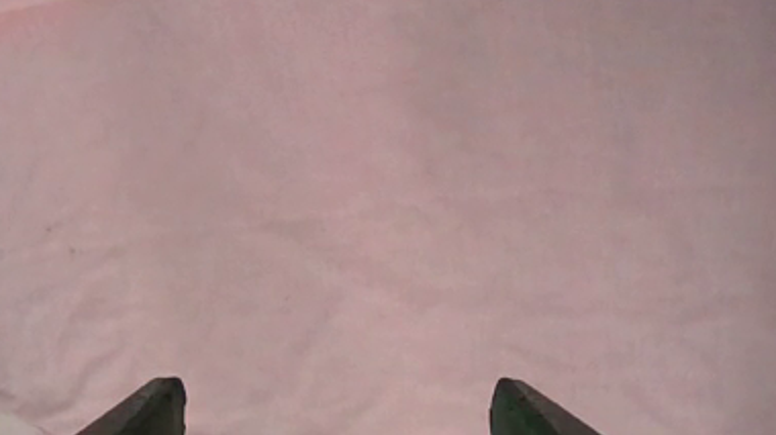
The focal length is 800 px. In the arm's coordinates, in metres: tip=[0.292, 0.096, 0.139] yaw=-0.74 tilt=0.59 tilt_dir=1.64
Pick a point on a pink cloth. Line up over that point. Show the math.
Pink cloth: at (340, 107)
Spot straight below the gripper: (516, 180)
Offset right in the image ≈ -0.061 m
Offset up in the image ≈ 0.018 m
Image right, in the arm's axes = (cos(yaw), sin(yaw)) = (cos(-0.74), sin(-0.74)) = (0.738, -0.674)
Image up, in the arm's axes = (-sin(yaw), cos(yaw)) = (0.674, 0.738)
Move = offset right × image right + offset up × image up = -0.061 × (0.738, -0.674) + 0.018 × (0.674, 0.738) = (-0.033, 0.054) m
Target = tip + move = (0.292, 0.096) + (-0.033, 0.054) = (0.259, 0.150) m
Distance to move = √((-0.033)² + 0.054²) = 0.063 m
Lined up before the move (within 0.02 m)? 0.063 ≥ 0.02, so no
